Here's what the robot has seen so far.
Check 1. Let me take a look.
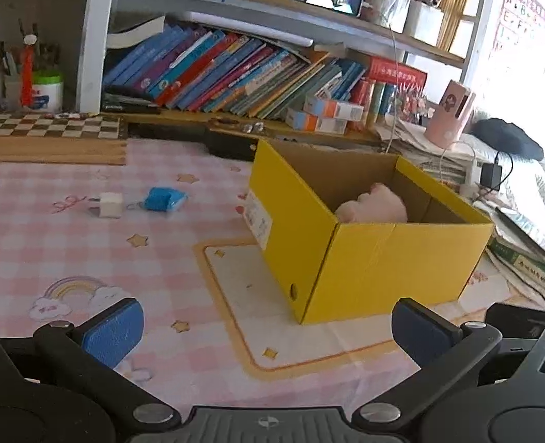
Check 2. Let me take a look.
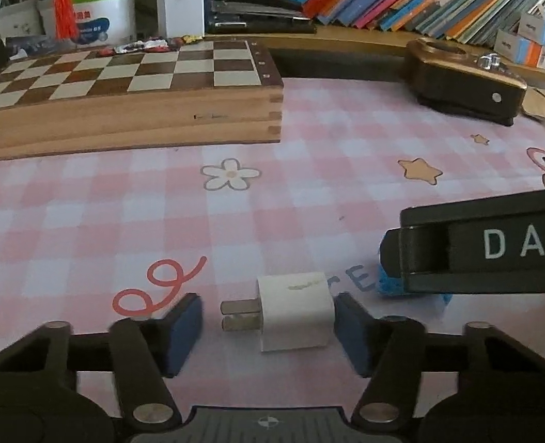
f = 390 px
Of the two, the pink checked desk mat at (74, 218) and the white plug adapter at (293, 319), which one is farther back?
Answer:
pink checked desk mat
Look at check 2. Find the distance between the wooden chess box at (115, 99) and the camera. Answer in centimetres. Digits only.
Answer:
24.2
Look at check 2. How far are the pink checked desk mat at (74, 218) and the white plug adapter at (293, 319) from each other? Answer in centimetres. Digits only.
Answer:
15.0
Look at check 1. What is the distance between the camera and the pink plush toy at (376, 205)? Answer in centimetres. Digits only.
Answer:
50.6
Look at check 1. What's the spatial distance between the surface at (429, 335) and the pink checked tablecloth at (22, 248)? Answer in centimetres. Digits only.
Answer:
40.7
